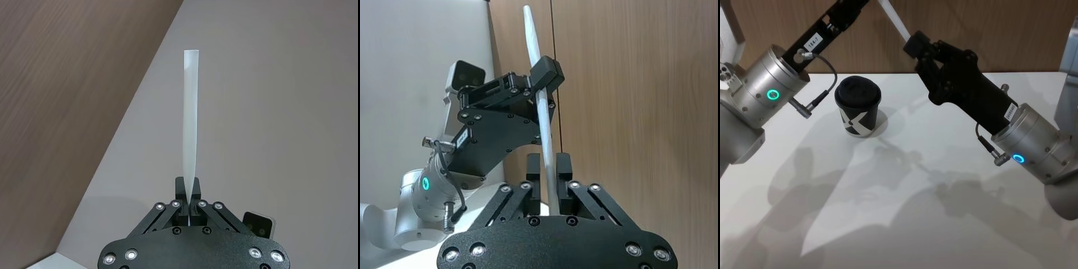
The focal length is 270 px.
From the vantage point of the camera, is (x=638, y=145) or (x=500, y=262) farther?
(x=638, y=145)

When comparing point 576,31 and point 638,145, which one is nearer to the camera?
point 638,145

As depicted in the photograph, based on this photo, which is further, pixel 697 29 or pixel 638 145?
pixel 638 145

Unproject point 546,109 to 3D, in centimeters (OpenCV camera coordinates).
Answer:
(0.5, -1.7, 19.0)

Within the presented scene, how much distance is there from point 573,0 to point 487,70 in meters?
0.433

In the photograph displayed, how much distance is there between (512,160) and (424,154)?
28.9 centimetres

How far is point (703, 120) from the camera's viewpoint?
403mm

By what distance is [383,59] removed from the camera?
0.719 metres

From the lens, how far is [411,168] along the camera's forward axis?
0.807 m

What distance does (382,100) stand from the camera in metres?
0.733

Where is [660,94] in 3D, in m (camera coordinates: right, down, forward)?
(0.200, -0.066, 0.446)

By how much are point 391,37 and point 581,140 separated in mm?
586

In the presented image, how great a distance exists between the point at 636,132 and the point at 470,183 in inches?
13.31

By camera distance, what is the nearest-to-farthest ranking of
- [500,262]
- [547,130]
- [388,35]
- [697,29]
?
1. [500,262]
2. [547,130]
3. [697,29]
4. [388,35]

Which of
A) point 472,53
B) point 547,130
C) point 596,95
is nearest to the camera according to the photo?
point 547,130

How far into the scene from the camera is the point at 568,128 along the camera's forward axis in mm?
653

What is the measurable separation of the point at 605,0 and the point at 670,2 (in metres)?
0.129

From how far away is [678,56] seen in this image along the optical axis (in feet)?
1.342

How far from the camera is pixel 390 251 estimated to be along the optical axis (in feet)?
1.139

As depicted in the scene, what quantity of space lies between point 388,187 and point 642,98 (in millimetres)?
724

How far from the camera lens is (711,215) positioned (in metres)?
0.422

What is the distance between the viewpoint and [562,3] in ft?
1.927

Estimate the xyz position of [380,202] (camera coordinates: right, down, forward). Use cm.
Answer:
(-46.1, 19.6, 77.0)
